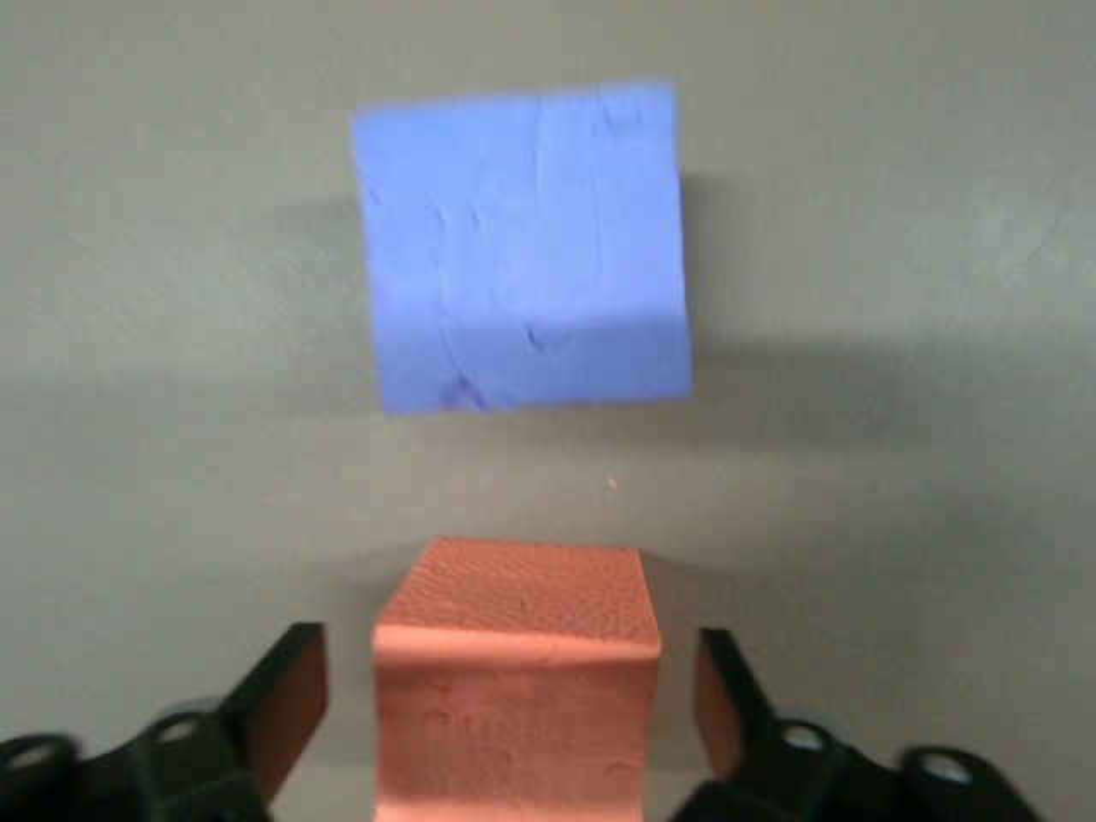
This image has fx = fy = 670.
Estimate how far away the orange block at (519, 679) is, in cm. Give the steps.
Actual size: about 5.9 cm
Endpoints: (375, 679), (658, 679)
Size in pixels = 658 - 375 = 283 px
Depth = focal length * actual size / size in pixels = 670 * 5.9 / 283 = 14.0 cm
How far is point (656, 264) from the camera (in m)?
0.127
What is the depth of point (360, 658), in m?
0.202
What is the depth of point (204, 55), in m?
0.182
